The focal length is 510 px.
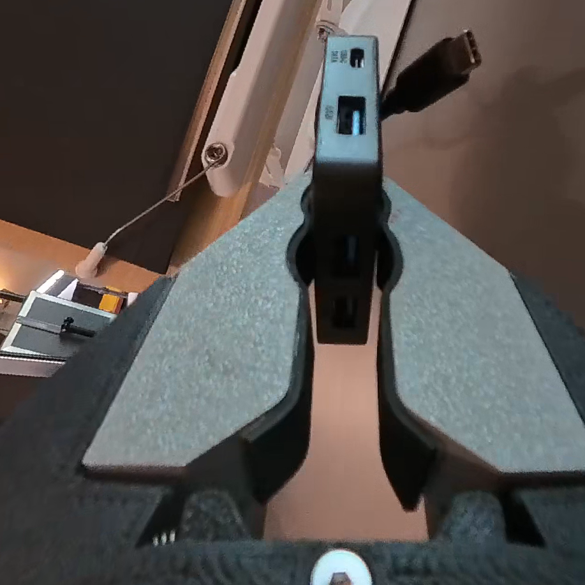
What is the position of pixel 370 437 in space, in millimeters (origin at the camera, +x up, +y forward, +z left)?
(-60, 229, -35)

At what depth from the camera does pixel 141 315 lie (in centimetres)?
9.1

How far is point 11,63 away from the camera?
11.12 inches

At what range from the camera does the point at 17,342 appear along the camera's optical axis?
1.856 metres

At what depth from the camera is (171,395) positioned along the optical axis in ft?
0.256

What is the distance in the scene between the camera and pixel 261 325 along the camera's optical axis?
8.7cm

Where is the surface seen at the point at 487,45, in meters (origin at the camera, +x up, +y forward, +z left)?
(0.116, 0.218, -0.091)

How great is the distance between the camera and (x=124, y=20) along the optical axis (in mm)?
264

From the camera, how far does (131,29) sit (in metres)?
0.263

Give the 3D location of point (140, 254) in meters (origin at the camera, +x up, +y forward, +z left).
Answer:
(0.021, 0.260, 0.072)

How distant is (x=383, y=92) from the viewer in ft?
1.034

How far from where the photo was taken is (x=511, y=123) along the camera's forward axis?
18.8 centimetres

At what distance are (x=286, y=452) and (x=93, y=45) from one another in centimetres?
26.7
